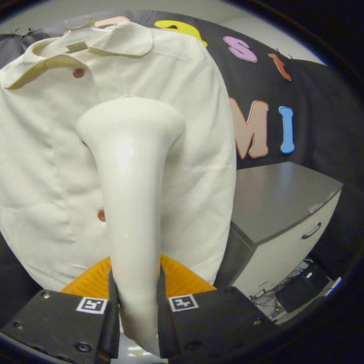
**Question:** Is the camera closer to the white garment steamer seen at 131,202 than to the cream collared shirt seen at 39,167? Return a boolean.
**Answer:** true

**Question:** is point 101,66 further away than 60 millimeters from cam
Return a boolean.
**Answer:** true

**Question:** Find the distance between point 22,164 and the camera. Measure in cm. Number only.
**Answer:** 12.9

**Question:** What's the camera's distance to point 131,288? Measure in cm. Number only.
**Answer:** 8.5

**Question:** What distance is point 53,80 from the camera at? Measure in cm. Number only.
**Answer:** 11.6

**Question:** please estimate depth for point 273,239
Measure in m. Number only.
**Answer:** 0.234

